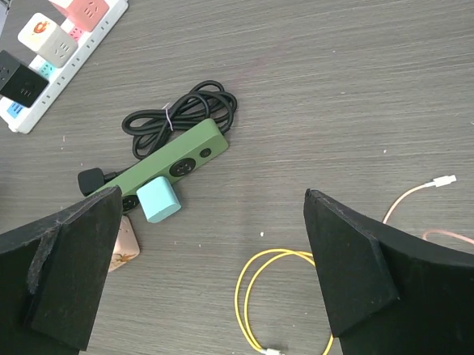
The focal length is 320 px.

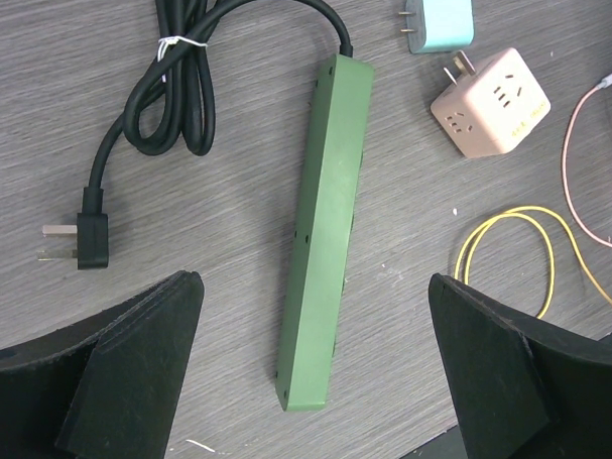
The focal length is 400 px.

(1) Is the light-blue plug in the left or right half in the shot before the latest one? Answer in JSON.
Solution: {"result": "left"}
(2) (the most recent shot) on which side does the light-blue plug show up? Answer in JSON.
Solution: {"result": "right"}
